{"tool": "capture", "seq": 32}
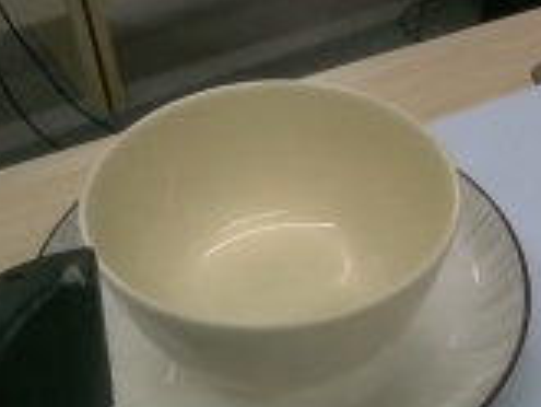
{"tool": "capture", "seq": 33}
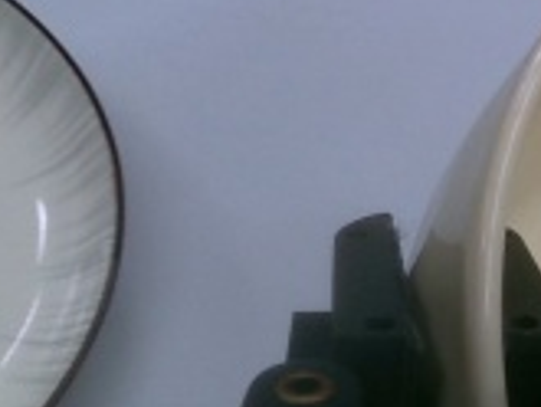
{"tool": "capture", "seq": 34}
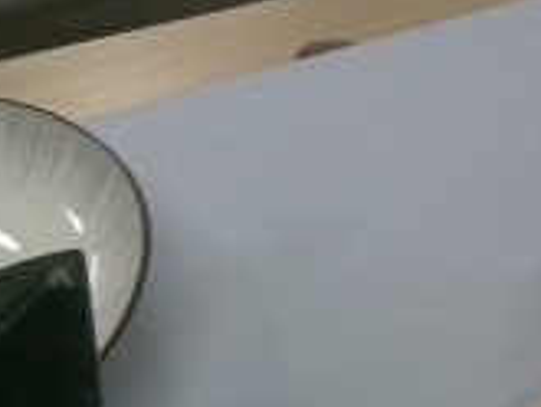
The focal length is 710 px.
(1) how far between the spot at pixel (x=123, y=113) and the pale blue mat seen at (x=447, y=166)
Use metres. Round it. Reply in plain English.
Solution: I get 0.15 m.
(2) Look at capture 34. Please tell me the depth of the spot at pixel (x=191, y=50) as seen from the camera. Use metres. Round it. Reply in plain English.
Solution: The camera is 0.42 m from the spot at pixel (x=191, y=50).
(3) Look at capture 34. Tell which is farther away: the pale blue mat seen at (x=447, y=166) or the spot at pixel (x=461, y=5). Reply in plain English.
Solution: The spot at pixel (x=461, y=5) is farther.
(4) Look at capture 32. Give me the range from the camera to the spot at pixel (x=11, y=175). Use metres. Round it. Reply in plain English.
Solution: It's roughly 0.39 m from the lens.
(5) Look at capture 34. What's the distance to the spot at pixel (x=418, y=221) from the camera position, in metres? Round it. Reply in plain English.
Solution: 0.28 m or so.
